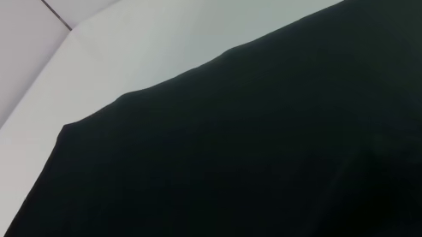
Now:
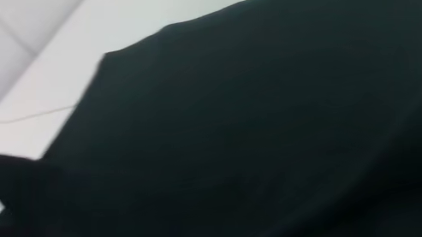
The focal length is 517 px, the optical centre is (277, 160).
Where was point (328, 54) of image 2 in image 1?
[268, 197]
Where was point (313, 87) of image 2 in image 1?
out of view
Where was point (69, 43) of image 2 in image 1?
out of view
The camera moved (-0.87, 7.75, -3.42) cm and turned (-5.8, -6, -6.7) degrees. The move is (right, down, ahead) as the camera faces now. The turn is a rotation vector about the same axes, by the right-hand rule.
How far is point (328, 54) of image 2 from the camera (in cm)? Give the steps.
Same point in image 1: (268, 197)
Lens distortion: small
Without the rotation = (268, 197) rotated by (5.8, 6, 6.7) degrees = (321, 147)
Shift in y = 147 - 54 = 93 px
Pixels from centre = 147 - 160 = -13 px
Depth = (focal length * move down - pixels from centre * move ahead) / shift = (517 * 7.75 - (-13) * (-3.42)) / 93 = (4006.75 - 44.46) / 93 = 3962.29 / 93 = 42.6 cm
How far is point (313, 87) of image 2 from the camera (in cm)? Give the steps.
Same point in image 1: out of view, so can't triangulate
Depth: about 40.9 cm
